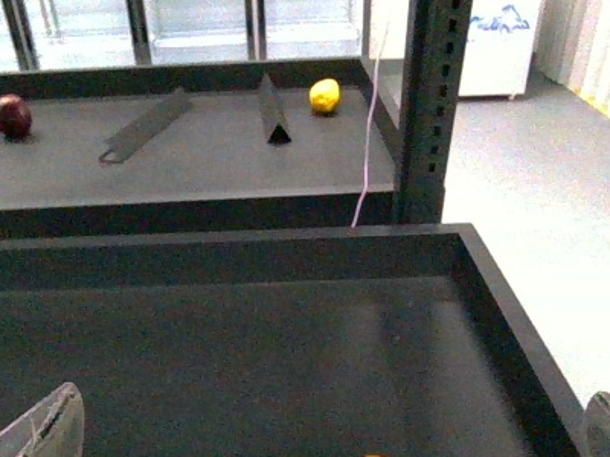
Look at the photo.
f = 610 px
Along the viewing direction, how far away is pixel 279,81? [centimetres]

About 157.1 centimetres.

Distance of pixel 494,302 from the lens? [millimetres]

It's roughly 708 millimetres from the lens.

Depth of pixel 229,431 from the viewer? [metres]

Approximately 0.603 metres.

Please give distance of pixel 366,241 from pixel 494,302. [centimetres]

~19.1 centimetres

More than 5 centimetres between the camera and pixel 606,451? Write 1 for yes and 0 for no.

1

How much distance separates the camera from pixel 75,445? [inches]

3.6 inches or so.

